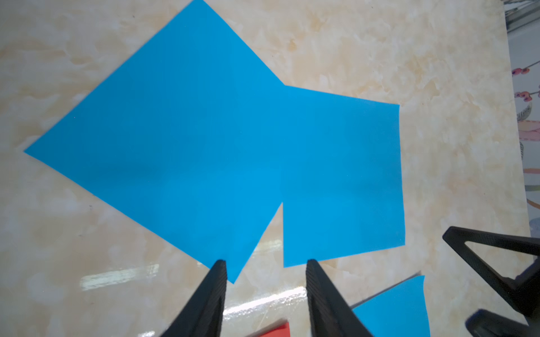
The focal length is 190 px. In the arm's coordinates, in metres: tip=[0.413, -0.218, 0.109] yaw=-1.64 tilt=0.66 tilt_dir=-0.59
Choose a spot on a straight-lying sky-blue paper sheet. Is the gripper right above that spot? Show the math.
Straight-lying sky-blue paper sheet: pixel (342, 174)
Where the gripper would land: (232, 228)
Error right in the image ≈ 0.136 m
Error up in the image ≈ 0.052 m
Image right, in the arm's axes = (cos(yaw), sin(yaw)) = (cos(-1.64), sin(-1.64)) = (-0.069, -0.998)
Image up, in the arm's axes = (-sin(yaw), cos(yaw)) = (0.998, -0.069)
Move = error right · image right + error up · image up = 0.136 · (-0.069, -0.998) + 0.052 · (0.998, -0.069) = (0.043, -0.139) m
New position = tip + move = (0.413, -0.218) + (0.043, -0.139) = (0.456, -0.357) m
Distance to move = √(0.043² + (-0.139)²) = 0.145 m
Lined up (within 0.02 m)? 0.145 ≥ 0.02, so no
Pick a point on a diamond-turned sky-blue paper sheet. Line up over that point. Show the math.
Diamond-turned sky-blue paper sheet: pixel (163, 131)
Where the gripper would land: (232, 228)
Error right in the image ≈ -0.063 m
Error up in the image ≈ 0.086 m
Image right, in the arm's axes = (cos(yaw), sin(yaw)) = (cos(-1.64), sin(-1.64)) = (-0.069, -0.998)
Image up, in the arm's axes = (-sin(yaw), cos(yaw)) = (0.998, -0.069)
Move = error right · image right + error up · image up = -0.063 · (-0.069, -0.998) + 0.086 · (0.998, -0.069) = (0.090, 0.057) m
New position = tip + move = (0.413, -0.218) + (0.090, 0.057) = (0.503, -0.161) m
Distance to move = √(0.090² + 0.057²) = 0.107 m
Already lined up (within 0.02 m)? 0.107 ≥ 0.02, so no
